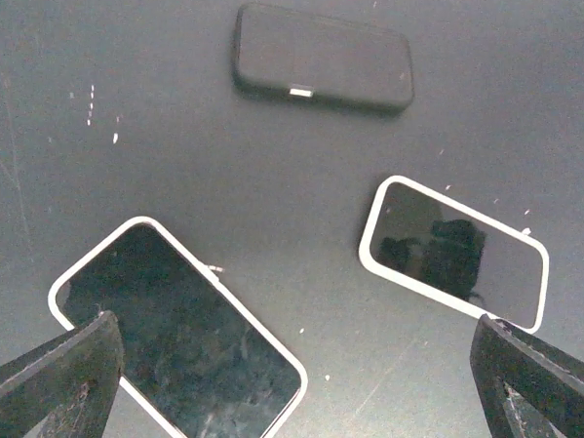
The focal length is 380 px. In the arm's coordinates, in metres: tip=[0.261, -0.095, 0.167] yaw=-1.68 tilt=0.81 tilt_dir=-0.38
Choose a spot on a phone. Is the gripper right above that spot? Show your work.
Phone: at (210, 374)
Where the gripper would land: (232, 337)
Error right in the picture ≈ -0.012 m
Error up in the picture ≈ -0.020 m
Picture right, in the arm's axes = (cos(yaw), sin(yaw)) = (cos(-1.68), sin(-1.68)) = (-0.109, -0.994)
Picture up, in the arm's axes = (-sin(yaw), cos(yaw)) = (0.994, -0.109)
Move = error right × picture right + error up × picture up = -0.012 × (-0.109, -0.994) + (-0.020) × (0.994, -0.109) = (-0.019, 0.014) m
Goal = tip + move = (0.261, -0.095) + (-0.019, 0.014) = (0.242, -0.081) m
Distance to move = √((-0.019)² + 0.014²) = 0.024 m
Lined up (within 0.02 m)? 0.024 ≥ 0.02, so no
